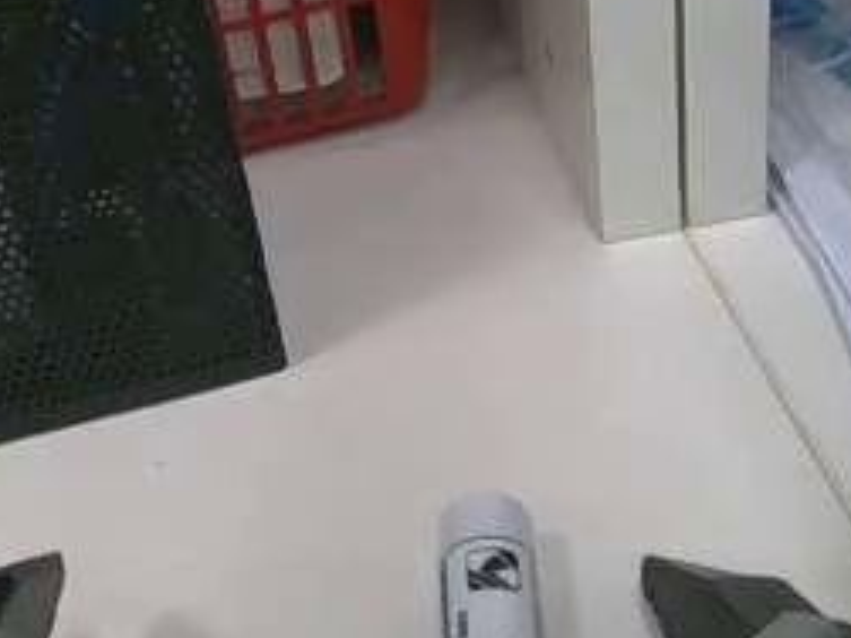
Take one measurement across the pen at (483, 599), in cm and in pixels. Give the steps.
Physical size ≈ 1.5 cm
Edges: (442, 601), (536, 597)
Size in the image = √((536 − 442)² + (601 − 597)²) = 94 px
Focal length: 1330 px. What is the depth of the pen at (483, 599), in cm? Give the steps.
Distance from the camera = focal length × physical size ÷ size in the image = 1330 × 1.5 ÷ 94 = 21.2 cm
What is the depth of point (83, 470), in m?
0.278
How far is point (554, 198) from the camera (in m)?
0.330
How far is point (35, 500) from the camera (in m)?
0.272
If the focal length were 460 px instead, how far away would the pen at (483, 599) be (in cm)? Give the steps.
Distance from the camera = focal length × physical size ÷ size in the image = 460 × 1.5 ÷ 94 = 7.3 cm
